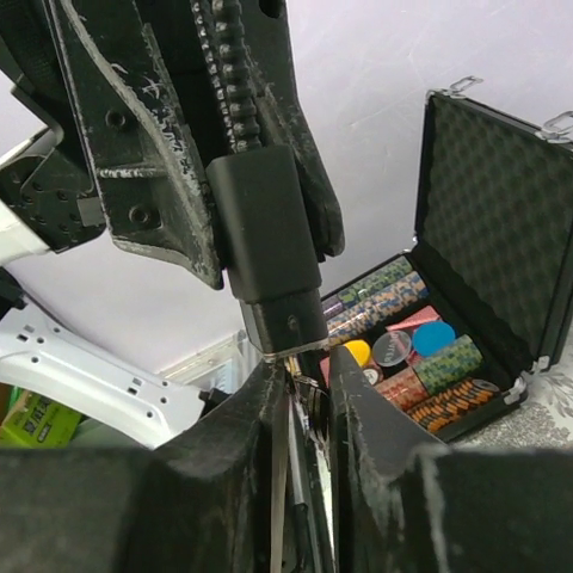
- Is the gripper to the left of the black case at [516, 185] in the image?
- yep
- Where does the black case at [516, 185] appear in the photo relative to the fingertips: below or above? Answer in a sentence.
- In the photo, the black case at [516, 185] is above the fingertips.
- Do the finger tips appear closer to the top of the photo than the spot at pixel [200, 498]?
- Yep.
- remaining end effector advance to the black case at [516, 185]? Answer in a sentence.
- The remaining forward travel before the fingers are even with the black case at [516, 185] is 31 centimeters.
